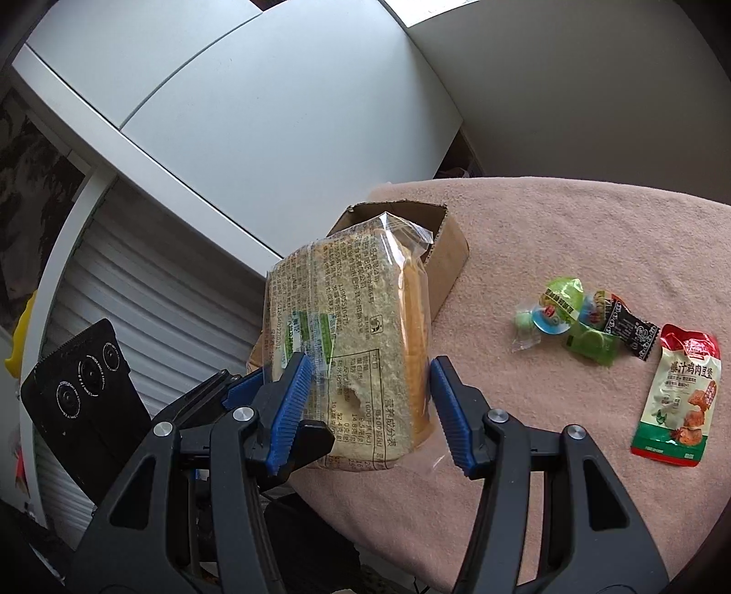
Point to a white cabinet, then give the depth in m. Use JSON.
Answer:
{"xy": [229, 114], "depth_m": 0.306}

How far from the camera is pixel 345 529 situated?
0.20 meters

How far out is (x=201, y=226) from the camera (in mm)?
313

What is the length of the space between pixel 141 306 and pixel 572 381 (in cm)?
58.3

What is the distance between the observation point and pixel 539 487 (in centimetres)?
13.4

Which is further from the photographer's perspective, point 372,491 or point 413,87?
point 413,87

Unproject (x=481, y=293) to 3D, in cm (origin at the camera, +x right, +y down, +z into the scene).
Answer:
(10.9, 0.5, 25.2)

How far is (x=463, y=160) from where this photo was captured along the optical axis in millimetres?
761

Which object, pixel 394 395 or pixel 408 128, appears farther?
pixel 408 128

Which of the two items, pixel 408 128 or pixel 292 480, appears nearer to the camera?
pixel 292 480

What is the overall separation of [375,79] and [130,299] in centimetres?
61.8

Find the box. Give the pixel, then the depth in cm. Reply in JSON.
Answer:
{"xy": [446, 265], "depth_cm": 25.1}

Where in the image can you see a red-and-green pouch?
[676, 398]

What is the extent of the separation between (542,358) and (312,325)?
0.18 meters

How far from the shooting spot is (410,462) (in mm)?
206

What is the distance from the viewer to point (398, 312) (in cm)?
10.4

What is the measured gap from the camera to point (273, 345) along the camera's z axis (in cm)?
13.4

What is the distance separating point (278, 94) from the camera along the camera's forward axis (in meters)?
0.34

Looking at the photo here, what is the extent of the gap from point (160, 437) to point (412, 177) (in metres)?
0.60

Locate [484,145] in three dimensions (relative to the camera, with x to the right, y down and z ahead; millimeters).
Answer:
(344, -422, 699)
